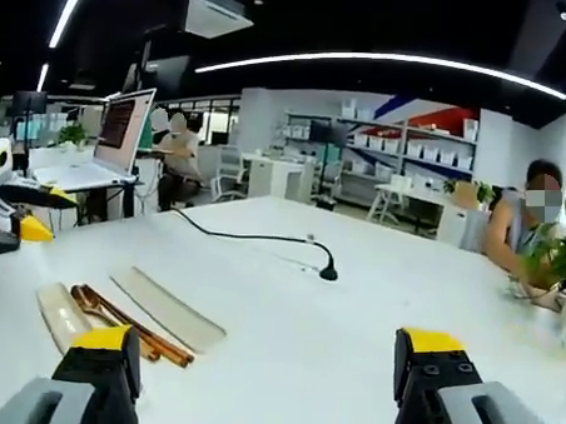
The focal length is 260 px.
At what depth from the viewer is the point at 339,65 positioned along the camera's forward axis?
4466 mm

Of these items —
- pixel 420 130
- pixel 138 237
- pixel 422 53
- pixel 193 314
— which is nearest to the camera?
pixel 193 314

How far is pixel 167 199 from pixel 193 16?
2227 mm

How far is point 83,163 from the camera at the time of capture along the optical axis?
74.5 cm

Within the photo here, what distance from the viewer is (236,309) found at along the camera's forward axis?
1.228ft

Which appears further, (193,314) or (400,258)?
(400,258)

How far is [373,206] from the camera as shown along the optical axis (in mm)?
3110

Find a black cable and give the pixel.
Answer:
[249, 238]

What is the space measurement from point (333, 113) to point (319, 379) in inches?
216.32

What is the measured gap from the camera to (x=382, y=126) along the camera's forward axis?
4762 millimetres

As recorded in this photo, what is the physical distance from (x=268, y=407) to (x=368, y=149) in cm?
518.6

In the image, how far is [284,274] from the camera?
51.3 cm

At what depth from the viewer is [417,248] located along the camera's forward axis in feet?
2.599

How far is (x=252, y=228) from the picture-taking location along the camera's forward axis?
0.755 meters

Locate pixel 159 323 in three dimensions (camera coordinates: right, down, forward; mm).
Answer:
(-163, 150, 303)

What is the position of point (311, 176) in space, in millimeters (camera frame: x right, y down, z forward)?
(469, -581, 4338)

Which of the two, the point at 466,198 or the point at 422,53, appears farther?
the point at 422,53

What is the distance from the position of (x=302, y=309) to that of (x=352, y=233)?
19.82 inches
